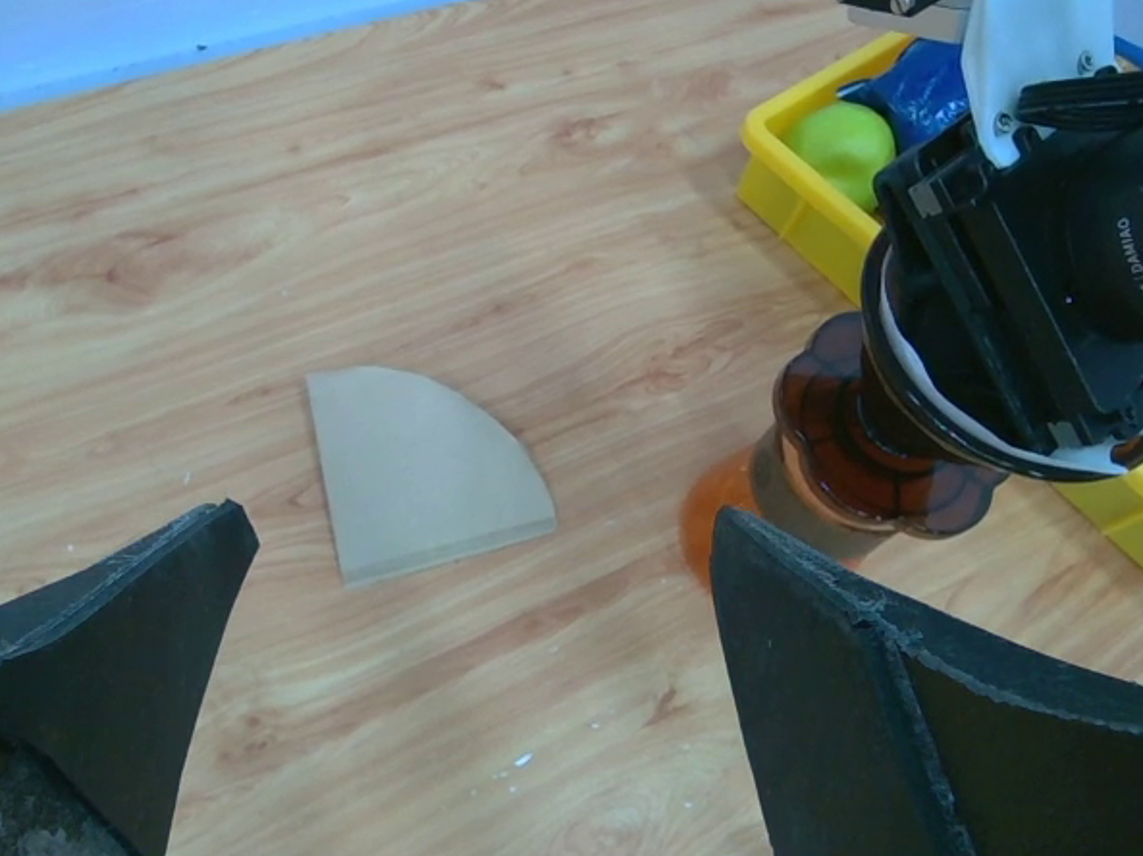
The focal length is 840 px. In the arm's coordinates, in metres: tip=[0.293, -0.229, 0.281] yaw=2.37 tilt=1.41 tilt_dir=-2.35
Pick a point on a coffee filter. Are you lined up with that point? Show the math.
Coffee filter: at (426, 467)
Where the gripper would land, going straight down: (430, 754)
Error right in the image ≈ -0.007 m
Error up in the image ≈ 0.138 m
Image right, in the arm's axes = (cos(yaw), sin(yaw)) = (cos(2.37), sin(2.37)) = (-0.717, 0.697)
Image up, in the arm's axes = (-sin(yaw), cos(yaw)) = (-0.697, -0.717)
Move = error right × image right + error up × image up = -0.007 × (-0.717, 0.697) + 0.138 × (-0.697, -0.717) = (-0.091, -0.104) m
Target = tip + move = (0.293, -0.229) + (-0.091, -0.104) = (0.202, -0.333) m
Length of the move = √((-0.091)² + (-0.104)²) = 0.138 m
Lined up (within 0.02 m)? 0.138 ≥ 0.02, so no
